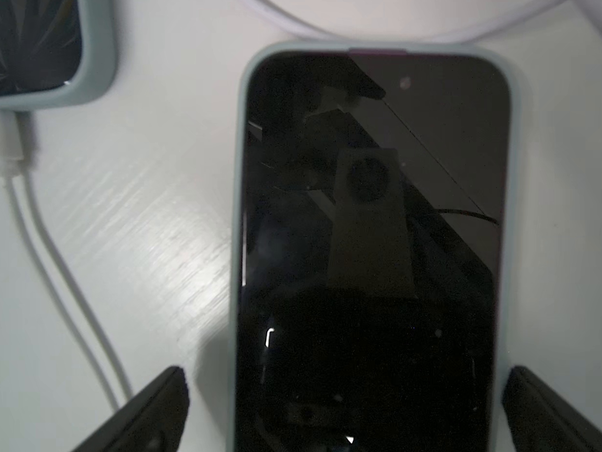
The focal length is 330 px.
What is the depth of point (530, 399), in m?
0.083
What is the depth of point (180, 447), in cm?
10.3
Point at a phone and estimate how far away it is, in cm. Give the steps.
Position in the image: (373, 162)
Opposite edges: (233, 264), (499, 276)
Size in the image = √((499 − 233)² + (276 − 264)²) = 266 px
Physical size ≈ 7.3 cm
Distance from the camera = focal length × physical size / size in the image = 330 × 7.3 / 266 = 9.1 cm
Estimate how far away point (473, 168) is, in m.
0.087
